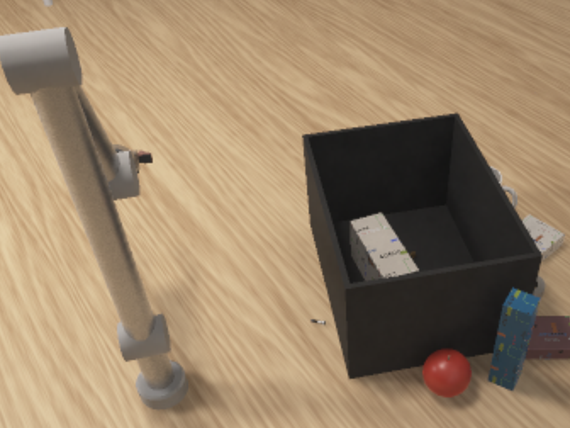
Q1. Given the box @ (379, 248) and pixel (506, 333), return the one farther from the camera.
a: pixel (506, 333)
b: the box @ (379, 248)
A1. b

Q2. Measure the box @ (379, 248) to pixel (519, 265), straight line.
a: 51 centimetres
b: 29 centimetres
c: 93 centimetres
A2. b

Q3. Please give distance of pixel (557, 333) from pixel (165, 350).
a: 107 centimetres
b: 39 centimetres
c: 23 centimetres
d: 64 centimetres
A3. d

